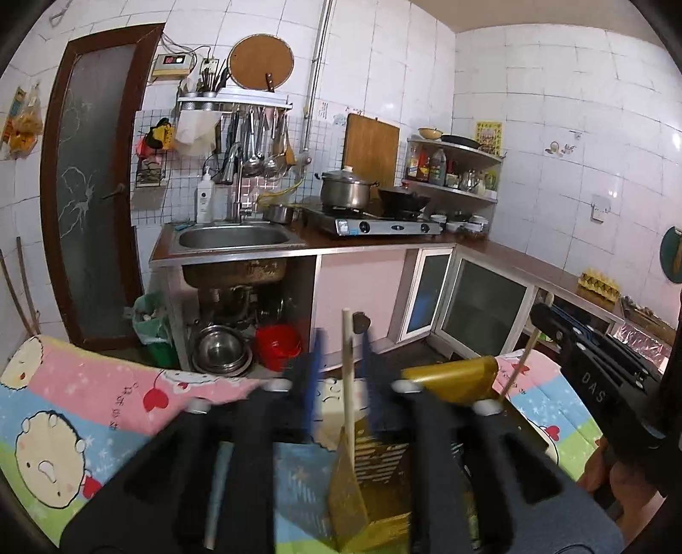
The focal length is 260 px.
Report the depth value at the surface at (404, 128). [mm] Digits only.
Answer:
1690
Guess how far the yellow basket at (371, 482) is from the lens. [mm] Digits only.
Answer:
202
Depth estimate for the surface at (489, 219), please. [mm] Digits only.
Answer:
1774
Looking at this photo, would you say the surface at (338, 128) is nearer to the camera than the surface at (195, 229)? Yes or no?
Answer:
no
Quick one: depth of the surface at (418, 400)? [mm] Digits only.
Answer:
73
